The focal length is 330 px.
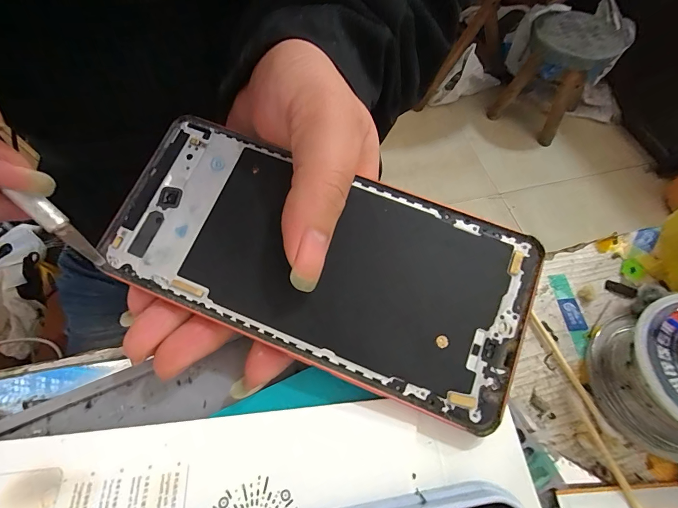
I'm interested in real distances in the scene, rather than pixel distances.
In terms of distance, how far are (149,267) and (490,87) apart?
1.534 meters

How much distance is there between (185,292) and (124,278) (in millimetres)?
25

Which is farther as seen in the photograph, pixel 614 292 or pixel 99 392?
pixel 614 292

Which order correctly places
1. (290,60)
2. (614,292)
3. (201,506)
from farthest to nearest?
(614,292)
(290,60)
(201,506)

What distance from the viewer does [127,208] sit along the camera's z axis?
0.137 meters

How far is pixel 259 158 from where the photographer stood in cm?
14.1

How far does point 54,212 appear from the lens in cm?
12.4

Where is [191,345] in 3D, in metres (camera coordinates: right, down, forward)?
(-0.055, 0.034, 0.124)

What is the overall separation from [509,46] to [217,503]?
157.2 cm

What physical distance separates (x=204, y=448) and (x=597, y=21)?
1.551 m

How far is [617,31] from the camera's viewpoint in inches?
41.34

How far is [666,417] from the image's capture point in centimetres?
11.6

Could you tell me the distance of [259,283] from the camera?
5.02 inches

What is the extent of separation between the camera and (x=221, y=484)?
109 millimetres

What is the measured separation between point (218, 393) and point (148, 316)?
1.56 inches

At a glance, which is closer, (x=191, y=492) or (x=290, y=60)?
(x=191, y=492)

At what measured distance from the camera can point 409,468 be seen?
0.112 meters

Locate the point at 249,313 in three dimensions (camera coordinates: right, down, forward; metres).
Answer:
(-0.034, 0.022, 0.125)

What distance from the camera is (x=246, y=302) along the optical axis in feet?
0.414

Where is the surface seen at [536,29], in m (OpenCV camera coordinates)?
(0.634, -0.721, 1.067)

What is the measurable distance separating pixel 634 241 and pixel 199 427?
0.711 ft

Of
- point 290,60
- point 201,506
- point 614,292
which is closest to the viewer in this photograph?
point 201,506
